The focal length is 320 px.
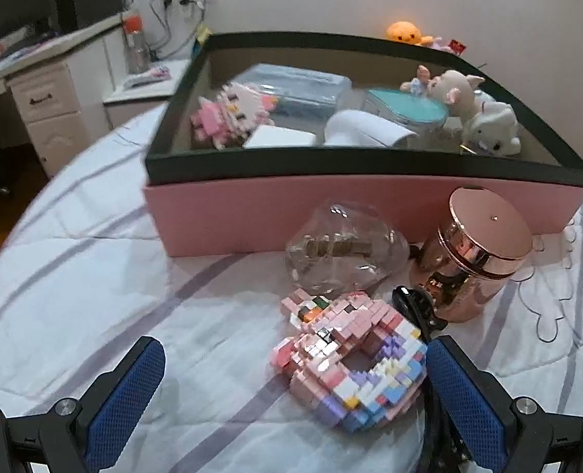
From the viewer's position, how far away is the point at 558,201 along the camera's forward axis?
0.504 ft

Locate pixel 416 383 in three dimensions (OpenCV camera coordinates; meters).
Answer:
(0.045, 0.052, 0.098)

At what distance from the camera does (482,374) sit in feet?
0.242

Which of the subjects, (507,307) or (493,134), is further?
(493,134)

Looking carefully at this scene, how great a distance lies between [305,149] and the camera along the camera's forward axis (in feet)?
0.395

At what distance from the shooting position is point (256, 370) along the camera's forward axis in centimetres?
11.6

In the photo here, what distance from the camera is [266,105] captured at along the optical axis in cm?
20.6

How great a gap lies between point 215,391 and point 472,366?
0.092 metres

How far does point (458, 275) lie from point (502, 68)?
5.185 ft

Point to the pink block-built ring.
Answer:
(349, 362)

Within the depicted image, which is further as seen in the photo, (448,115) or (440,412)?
(448,115)

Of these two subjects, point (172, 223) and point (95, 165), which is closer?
point (172, 223)

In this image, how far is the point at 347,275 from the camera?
0.448ft

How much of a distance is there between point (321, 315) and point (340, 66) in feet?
0.922

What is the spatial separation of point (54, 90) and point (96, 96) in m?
0.180

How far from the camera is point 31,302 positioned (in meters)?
0.124

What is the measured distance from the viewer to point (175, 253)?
152 millimetres

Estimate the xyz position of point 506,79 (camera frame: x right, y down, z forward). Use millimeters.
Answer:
(1029, -771, 1133)
